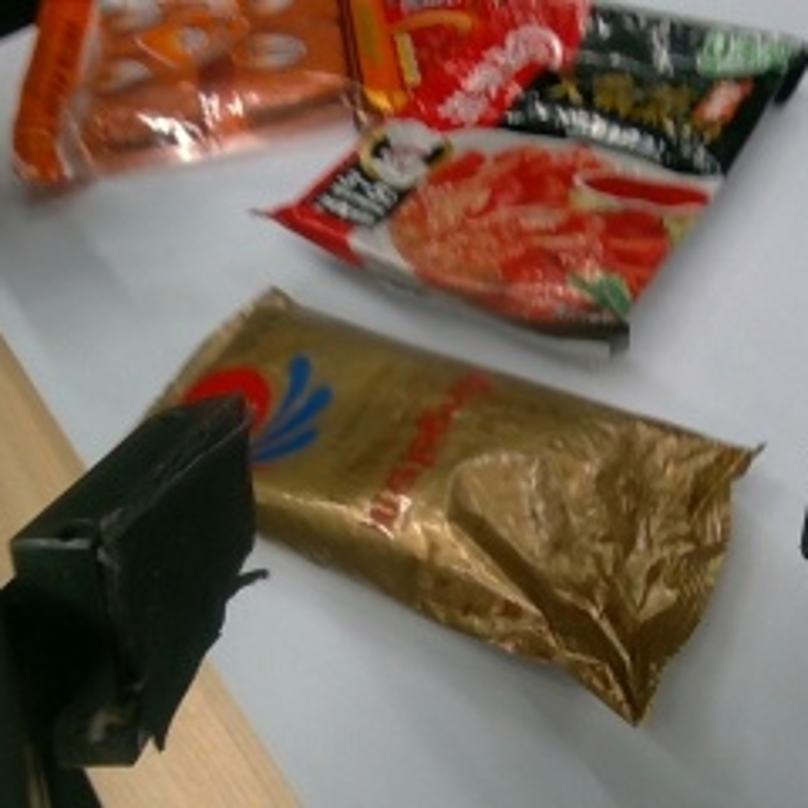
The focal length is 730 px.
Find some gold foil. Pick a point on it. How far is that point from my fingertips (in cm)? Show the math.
Where the fingertips would meet: pixel (514, 445), depth ≈ 11.2 cm
Gold foil: pixel (523, 506), depth ≈ 20.6 cm
Forward = object depth - fingertip depth = 20.6 - 11.2 = 9.4 cm
Right of the fingertips ≈ 1.0 cm
Down from the fingertips ≈ 2.3 cm
Straight-line distance = √(forward² + right² + down²) = √(9.4² + 1.0² + 2.3²) = 9.7 cm
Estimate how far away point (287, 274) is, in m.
0.314
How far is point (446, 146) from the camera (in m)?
0.307
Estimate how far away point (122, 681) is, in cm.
6.6
